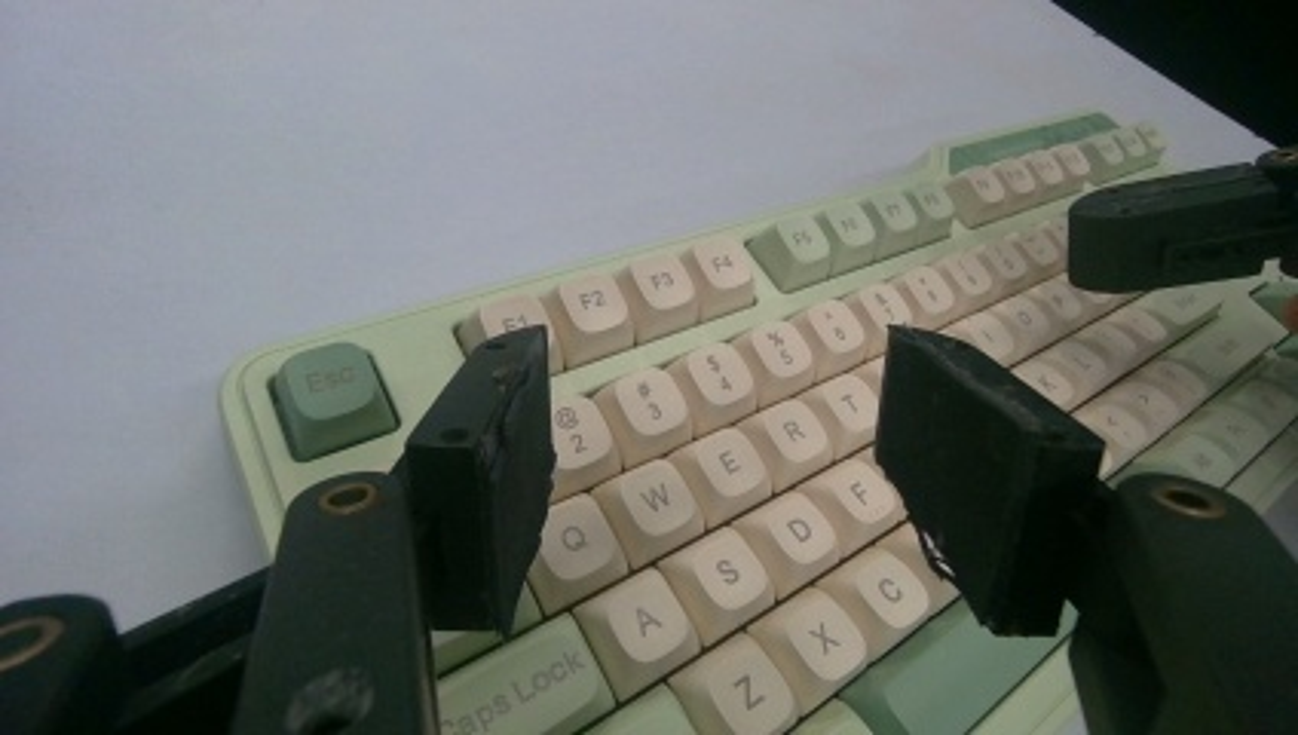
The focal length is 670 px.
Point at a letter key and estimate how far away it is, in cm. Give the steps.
Position in the image: (720, 503)
Edge pixels: (705, 439), (746, 510)
Size in pixels = sqrt((746 - 705)**2 + (510 - 439)**2) = 82 px
Real size ~ 1.7 cm
Depth = focal length * real size / size in pixels = 670 * 1.7 / 82 = 13.9 cm
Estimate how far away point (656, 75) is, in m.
0.292
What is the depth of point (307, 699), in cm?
4.8
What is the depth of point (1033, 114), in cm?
35.8
